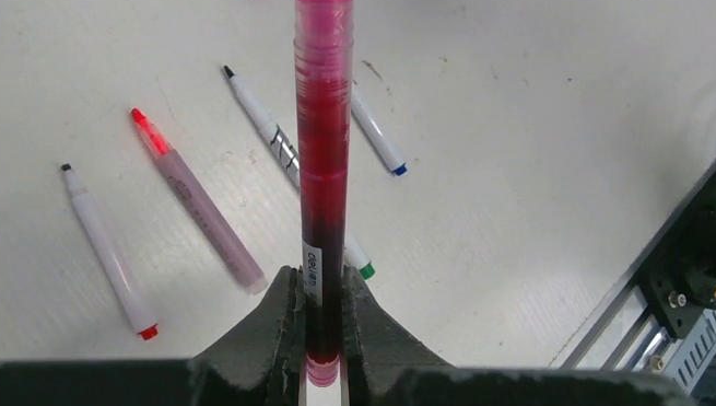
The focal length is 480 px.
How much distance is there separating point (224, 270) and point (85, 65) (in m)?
0.116

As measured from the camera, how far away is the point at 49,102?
205 mm

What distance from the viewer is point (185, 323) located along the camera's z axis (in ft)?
0.731

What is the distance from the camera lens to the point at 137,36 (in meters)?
0.226

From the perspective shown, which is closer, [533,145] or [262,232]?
[262,232]

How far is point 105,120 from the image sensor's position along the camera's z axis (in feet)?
0.706

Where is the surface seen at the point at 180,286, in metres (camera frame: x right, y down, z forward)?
(-0.086, 0.040, 0.223)

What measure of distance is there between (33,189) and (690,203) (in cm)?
49.2

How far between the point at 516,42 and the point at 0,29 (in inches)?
12.22

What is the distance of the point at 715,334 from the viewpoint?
1.431 feet

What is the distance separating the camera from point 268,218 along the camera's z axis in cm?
24.8

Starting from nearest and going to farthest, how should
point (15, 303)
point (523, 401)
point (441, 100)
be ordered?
1. point (523, 401)
2. point (15, 303)
3. point (441, 100)

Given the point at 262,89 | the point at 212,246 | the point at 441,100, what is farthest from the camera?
the point at 441,100

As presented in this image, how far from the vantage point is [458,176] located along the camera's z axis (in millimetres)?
311

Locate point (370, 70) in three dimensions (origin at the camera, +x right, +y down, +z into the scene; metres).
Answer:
(0.007, -0.079, 0.287)

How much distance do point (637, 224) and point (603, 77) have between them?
0.401ft

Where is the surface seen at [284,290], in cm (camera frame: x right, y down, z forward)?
(-1.8, 2.1, 11.3)

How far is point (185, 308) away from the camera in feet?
0.733

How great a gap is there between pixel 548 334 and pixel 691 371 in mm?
176

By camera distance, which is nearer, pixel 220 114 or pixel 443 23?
pixel 220 114

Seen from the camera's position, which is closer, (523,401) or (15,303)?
(523,401)

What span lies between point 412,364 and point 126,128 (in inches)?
7.71

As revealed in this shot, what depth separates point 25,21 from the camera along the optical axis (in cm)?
20.4
